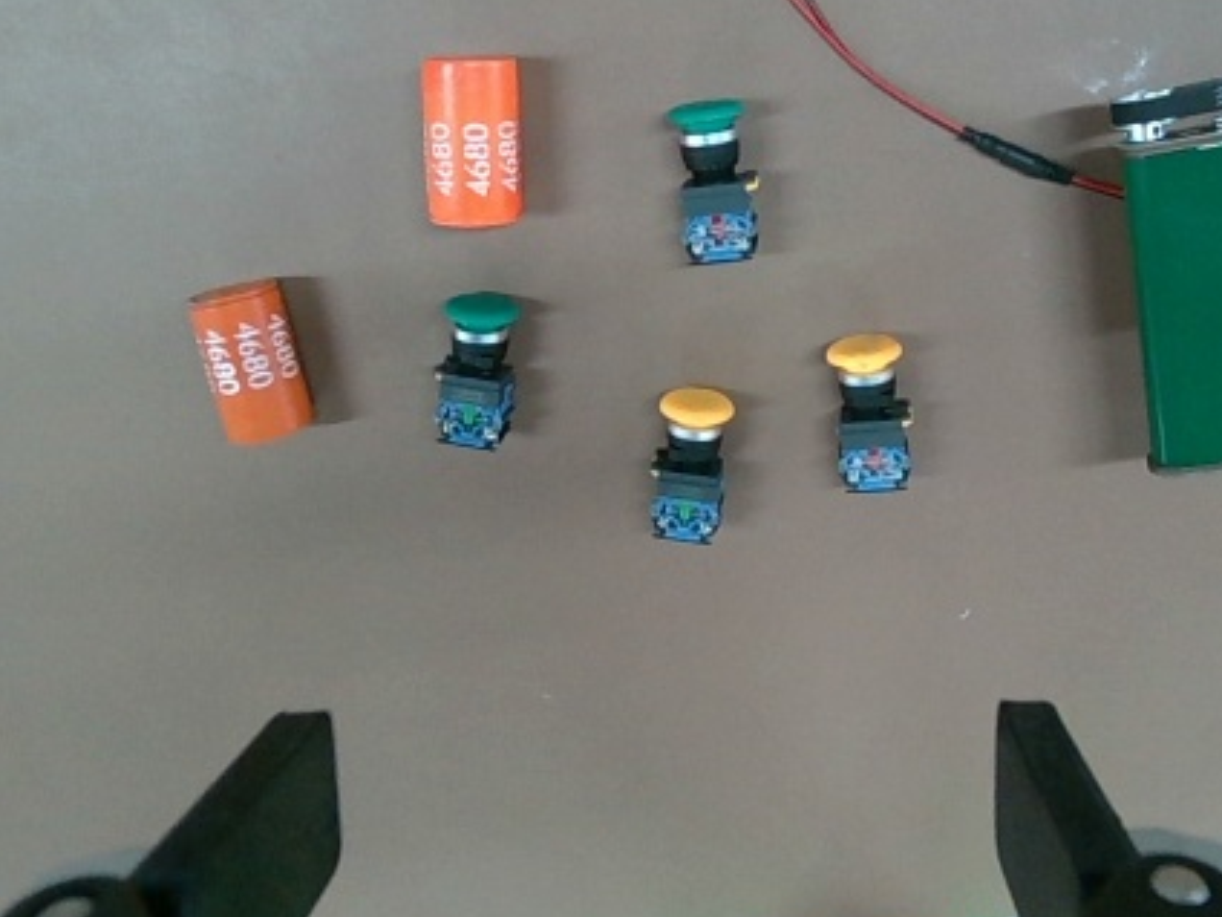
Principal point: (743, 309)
Using the camera axes x forward, y left, z up, what are the x, y, z coordinates of the green-capped button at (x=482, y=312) in metres? (0.578, 0.135, -0.002)
Measured from the camera, what are the coordinates of the orange cylinder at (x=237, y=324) along x forward, y left, z up? Please use metres. (0.574, 0.261, -0.008)
